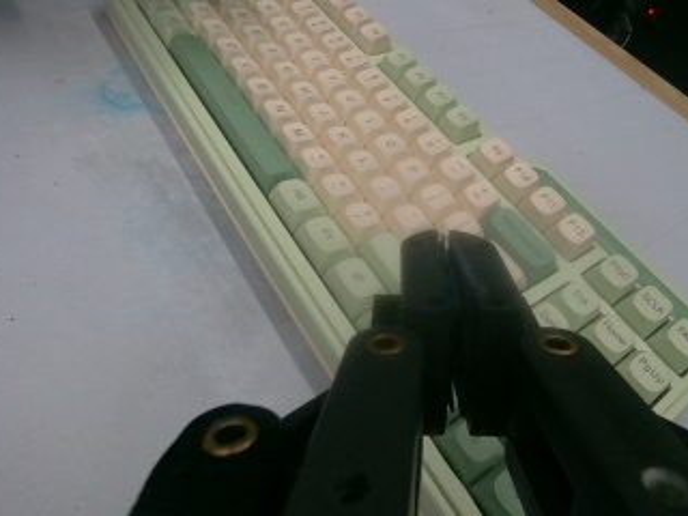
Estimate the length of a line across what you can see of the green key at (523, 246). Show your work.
Actual size ≈ 3.5 cm
Opposite edges: (495, 213), (547, 274)
Apparent size = √((547 - 495)² + (274 - 213)²) = 80 px
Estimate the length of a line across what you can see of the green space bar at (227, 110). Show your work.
Actual size ≈ 1.7 cm
Opposite edges: (216, 119), (244, 99)
Apparent size = √((244 - 216)² + (119 - 99)²) = 34 px
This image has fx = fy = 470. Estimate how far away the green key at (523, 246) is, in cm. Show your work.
Distance from the camera = focal length × actual size / apparent size = 470 × 3.5 / 80 = 20.6 cm
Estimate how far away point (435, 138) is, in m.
0.23
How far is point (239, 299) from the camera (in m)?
0.19
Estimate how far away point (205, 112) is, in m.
0.22
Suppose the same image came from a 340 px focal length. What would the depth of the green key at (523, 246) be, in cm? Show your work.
Distance from the camera = focal length × actual size / apparent size = 340 × 3.5 / 80 = 14.9 cm
